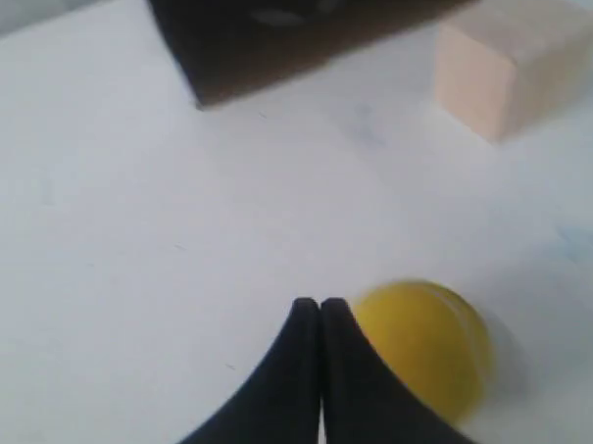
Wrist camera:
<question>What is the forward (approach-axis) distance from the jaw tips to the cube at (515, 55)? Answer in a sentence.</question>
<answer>The forward distance from the fingertips along the approach axis to the cube at (515, 55) is 15.4 centimetres.</answer>
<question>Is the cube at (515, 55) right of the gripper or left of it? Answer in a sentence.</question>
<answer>In the photo, the cube at (515, 55) is found to the right of the gripper.</answer>
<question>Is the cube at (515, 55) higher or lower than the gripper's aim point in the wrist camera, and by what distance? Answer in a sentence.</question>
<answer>In the tool frame, the up-or-down offset from the tool line to the cube at (515, 55) is 5.6 centimetres up.</answer>
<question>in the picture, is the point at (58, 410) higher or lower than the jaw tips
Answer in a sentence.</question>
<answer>The point at (58, 410) is lower in the picture.</answer>
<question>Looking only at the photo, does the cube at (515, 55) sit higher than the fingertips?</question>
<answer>Yes.</answer>
